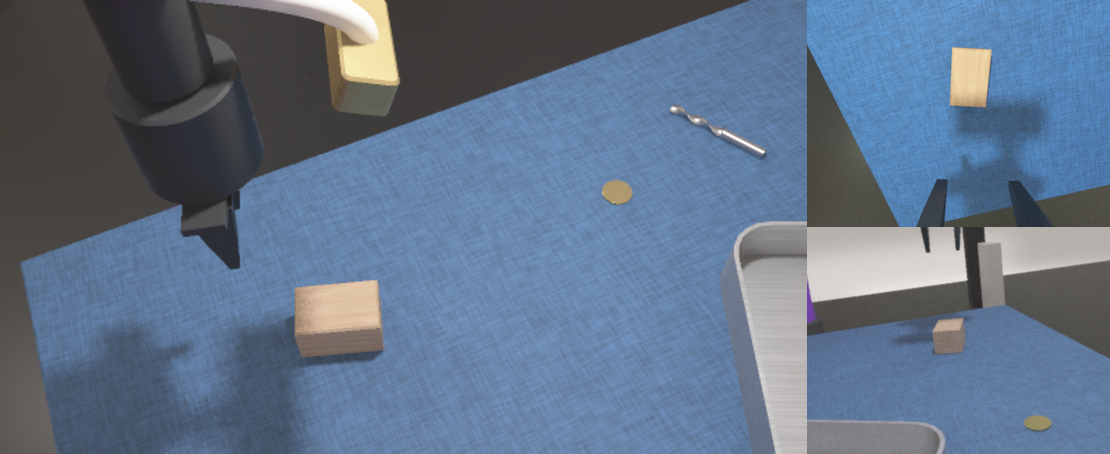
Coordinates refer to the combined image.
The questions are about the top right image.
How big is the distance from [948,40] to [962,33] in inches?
0.64

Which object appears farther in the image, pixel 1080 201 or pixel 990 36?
pixel 1080 201

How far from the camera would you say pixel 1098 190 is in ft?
3.433

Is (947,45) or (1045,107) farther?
(1045,107)

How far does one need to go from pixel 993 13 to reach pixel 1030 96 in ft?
0.334

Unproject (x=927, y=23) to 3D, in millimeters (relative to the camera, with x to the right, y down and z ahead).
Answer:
(-33, -95, 214)

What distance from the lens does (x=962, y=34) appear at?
0.217 metres

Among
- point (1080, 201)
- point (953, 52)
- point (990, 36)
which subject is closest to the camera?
point (953, 52)

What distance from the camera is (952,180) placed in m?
0.280

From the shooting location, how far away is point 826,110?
2.942 ft

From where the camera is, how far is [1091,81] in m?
0.235

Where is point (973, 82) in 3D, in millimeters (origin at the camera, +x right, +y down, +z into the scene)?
(14, -31, 200)

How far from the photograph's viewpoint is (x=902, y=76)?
232mm

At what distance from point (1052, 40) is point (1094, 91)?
82 millimetres

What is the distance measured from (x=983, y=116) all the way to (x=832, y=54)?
0.607 feet

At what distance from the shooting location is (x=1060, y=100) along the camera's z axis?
242mm

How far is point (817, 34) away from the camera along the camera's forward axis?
217mm
